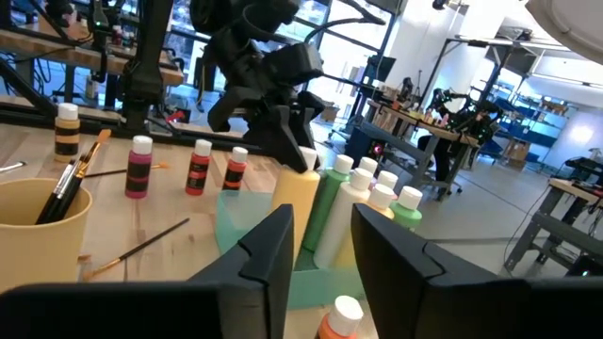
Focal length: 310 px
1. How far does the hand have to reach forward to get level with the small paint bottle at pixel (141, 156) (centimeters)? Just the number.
34.9
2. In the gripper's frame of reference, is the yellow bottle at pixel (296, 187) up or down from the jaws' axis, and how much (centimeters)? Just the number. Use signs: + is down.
9.0
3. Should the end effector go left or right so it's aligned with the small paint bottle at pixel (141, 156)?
left
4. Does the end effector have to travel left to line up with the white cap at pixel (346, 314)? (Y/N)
N
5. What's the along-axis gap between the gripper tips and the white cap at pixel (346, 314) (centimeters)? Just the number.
10.4
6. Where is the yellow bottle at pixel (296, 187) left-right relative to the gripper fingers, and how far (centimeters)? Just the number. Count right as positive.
-1.5
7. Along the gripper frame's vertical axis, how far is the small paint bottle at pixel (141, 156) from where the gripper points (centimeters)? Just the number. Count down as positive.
9.6
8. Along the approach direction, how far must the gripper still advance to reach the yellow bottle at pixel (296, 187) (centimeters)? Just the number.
22.2
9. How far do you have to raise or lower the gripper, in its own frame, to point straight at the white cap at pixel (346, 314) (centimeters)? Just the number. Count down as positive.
15.4
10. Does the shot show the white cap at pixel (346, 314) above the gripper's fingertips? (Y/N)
N
